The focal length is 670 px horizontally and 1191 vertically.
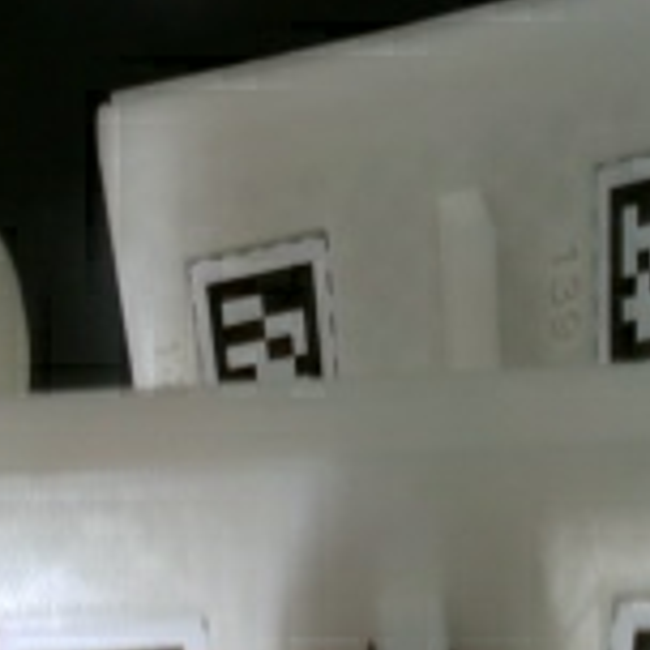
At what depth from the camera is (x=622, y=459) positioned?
0.069 metres

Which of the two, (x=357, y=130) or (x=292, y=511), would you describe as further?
(x=357, y=130)

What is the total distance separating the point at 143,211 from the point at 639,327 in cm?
9.3

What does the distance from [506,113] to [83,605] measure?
0.082m

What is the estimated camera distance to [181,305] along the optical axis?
0.128 metres

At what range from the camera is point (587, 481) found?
7.0 cm

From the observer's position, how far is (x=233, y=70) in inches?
4.84

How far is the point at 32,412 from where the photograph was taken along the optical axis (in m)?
0.078

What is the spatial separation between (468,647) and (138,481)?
0.037 metres

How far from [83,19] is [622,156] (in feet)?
0.327

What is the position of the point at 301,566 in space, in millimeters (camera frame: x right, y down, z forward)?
(-3, 15, 74)

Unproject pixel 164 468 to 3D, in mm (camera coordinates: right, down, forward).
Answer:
(-17, 9, 72)

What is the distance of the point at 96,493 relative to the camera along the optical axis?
0.239 feet

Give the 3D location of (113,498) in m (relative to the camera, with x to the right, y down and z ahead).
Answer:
(-0.022, 0.010, 0.073)

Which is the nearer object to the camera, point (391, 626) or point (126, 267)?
point (391, 626)

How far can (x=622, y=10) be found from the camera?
115 mm

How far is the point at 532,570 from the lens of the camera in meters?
0.072

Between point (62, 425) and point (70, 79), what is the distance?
0.067 meters

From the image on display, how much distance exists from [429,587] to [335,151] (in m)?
0.059

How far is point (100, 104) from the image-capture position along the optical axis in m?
0.133

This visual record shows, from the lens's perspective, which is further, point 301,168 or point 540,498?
point 301,168
